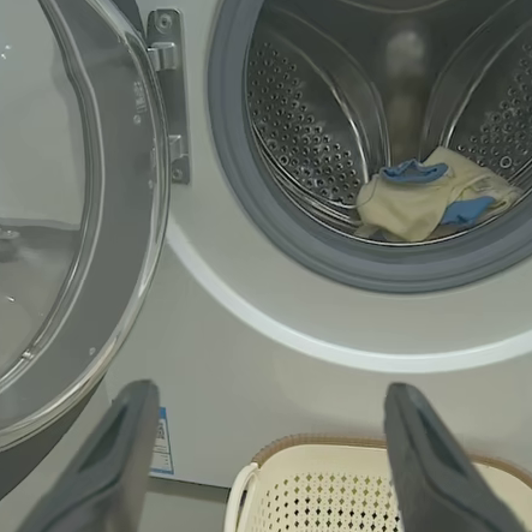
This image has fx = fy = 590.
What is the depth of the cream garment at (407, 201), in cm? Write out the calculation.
Physical size: about 13.6 cm
Opposite edges: (361, 218), (492, 172)
Size in the image = sqrt((492 - 361)^2 + (218 - 172)^2) = 139 px
Depth = focal length * physical size / size in the image = 590 * 13.6 / 139 = 57.7 cm
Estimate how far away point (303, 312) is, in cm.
57.0
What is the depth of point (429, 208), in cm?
58.5
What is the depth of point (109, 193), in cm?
40.6
